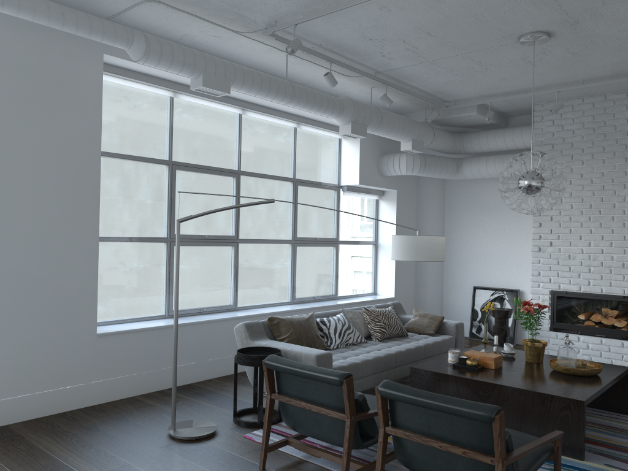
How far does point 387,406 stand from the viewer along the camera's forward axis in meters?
2.84

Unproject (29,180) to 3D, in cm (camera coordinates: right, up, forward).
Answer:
(-215, 42, 412)

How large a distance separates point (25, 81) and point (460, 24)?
3.46 meters

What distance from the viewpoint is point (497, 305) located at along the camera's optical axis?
25.5 ft

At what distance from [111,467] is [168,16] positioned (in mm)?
3423

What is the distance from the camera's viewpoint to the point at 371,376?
4709mm

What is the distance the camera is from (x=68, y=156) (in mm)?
4340

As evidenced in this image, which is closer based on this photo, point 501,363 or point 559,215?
point 501,363

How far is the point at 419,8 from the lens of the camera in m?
4.22

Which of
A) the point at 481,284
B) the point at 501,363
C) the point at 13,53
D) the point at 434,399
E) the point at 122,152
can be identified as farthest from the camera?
the point at 122,152

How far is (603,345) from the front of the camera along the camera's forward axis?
21.1ft

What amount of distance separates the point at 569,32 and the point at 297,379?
12.2 feet

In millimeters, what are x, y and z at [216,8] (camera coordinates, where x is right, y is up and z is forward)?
(-774, 1794, 4304)

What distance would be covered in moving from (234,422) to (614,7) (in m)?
4.28

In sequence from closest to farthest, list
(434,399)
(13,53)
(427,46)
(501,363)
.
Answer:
(434,399)
(13,53)
(501,363)
(427,46)

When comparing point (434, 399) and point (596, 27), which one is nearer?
point (434, 399)

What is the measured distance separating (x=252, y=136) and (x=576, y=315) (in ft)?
65.3

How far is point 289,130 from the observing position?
26.2 m

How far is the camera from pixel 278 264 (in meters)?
24.6

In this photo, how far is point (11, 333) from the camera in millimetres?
4036

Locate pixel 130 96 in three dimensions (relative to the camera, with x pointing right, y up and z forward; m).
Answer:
(-6.64, 5.02, 19.65)

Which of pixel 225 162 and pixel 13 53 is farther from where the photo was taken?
pixel 225 162

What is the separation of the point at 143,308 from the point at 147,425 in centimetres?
1603
